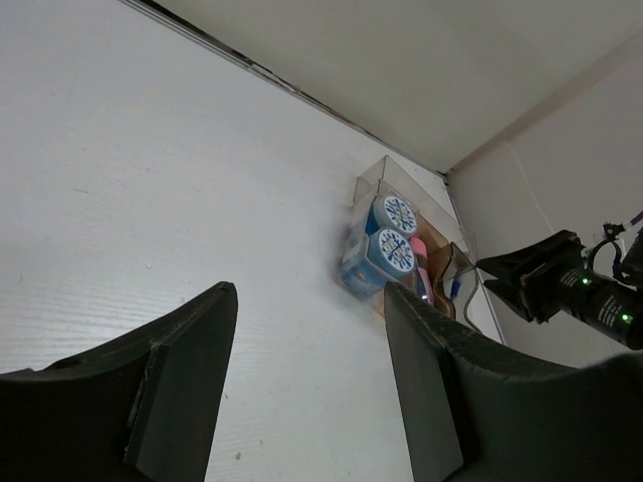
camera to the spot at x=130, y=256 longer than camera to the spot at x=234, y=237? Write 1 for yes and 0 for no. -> 0
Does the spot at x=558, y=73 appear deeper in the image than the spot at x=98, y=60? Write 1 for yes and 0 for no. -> 1
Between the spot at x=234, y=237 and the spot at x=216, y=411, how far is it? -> Around 0.299 m
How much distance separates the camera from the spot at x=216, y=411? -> Around 0.121 m
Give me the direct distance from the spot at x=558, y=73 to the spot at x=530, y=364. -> Around 0.865 m
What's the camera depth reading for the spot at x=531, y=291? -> Around 0.457 m
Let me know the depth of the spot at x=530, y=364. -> Around 0.069 m
